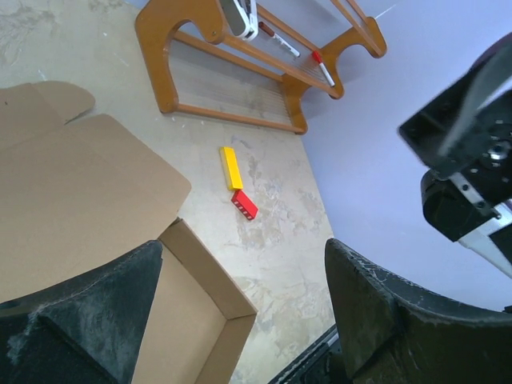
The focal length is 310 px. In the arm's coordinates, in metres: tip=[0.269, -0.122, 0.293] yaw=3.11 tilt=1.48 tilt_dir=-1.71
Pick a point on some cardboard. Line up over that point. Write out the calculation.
Cardboard: at (88, 194)
Spot straight below the gripper: (36, 329)
Error right in the picture ≈ -0.008 m (as if seen from straight overhead; perspective puts the point's pixel right of the landing spot)
Error up in the picture ≈ 0.140 m
Picture right, in the arm's axes = (cos(yaw), sin(yaw)) = (cos(3.11), sin(3.11)) = (-1.000, 0.032)
Picture up, in the arm's axes = (-sin(yaw), cos(yaw)) = (-0.032, -1.000)
Move = error right × picture right + error up × picture up = -0.008 × (-1.000, 0.032) + 0.140 × (-0.032, -1.000) = (0.004, -0.140) m
New position = tip + move = (0.269, -0.122) + (0.004, -0.140) = (0.273, -0.262) m
Distance to move = √(0.004² + (-0.140)²) = 0.140 m
Lined up before the move (within 0.02 m)? 0.140 ≥ 0.02, so no
